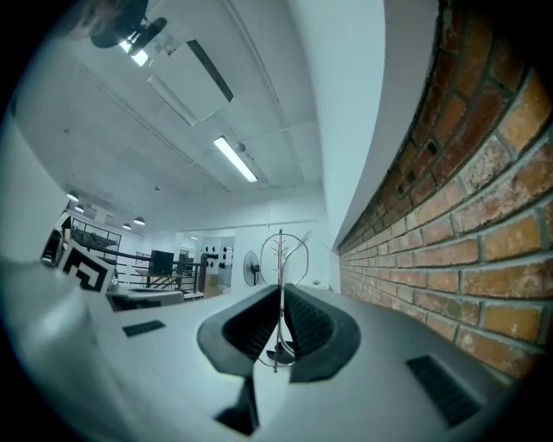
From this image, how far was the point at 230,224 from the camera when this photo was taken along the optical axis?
3765 mm

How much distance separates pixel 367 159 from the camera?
315 mm

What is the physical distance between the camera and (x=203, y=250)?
4.189 meters

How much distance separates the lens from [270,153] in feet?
8.516

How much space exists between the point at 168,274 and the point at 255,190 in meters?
3.186

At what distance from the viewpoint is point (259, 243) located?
3.297 metres

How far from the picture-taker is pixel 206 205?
4.393 m

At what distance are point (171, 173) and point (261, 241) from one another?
3345mm

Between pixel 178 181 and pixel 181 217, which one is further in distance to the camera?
pixel 181 217

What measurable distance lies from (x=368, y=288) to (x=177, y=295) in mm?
983

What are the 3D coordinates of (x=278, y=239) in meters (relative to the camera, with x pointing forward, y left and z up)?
(3.140, 0.029, -0.507)

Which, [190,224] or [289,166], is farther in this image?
[190,224]

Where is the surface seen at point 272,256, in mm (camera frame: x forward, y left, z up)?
(3032, 172, -910)

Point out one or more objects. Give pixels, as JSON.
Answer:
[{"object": "glasses", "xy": [281, 258]}]

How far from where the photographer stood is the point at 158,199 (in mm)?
4146

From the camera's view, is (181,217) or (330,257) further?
(181,217)

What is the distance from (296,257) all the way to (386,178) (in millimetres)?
2604

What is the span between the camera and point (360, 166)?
36.8cm
